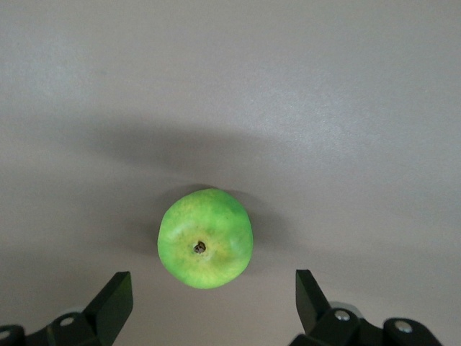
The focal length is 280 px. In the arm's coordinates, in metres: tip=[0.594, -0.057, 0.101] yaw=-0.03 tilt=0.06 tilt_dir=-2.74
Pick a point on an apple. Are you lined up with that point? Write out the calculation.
Apple: at (205, 234)
Spot straight below the gripper: (218, 252)
Offset right in the picture ≈ -0.009 m
Offset up in the picture ≈ 0.012 m
Picture right, in the arm's axes = (cos(yaw), sin(yaw)) = (cos(-0.03), sin(-0.03)) = (1.000, -0.030)
Picture up, in the arm's axes = (-sin(yaw), cos(yaw)) = (0.030, 1.000)
Move = offset right * picture right + offset up * picture up = -0.009 * (1.000, -0.030) + 0.012 * (0.030, 1.000) = (-0.009, 0.012) m
Goal = tip + move = (0.594, -0.057) + (-0.009, 0.012) = (0.585, -0.045) m
Distance to move = sqrt((-0.009)^2 + 0.012^2) = 0.015 m
Lined up (within 0.02 m)? 0.015 < 0.02, so yes
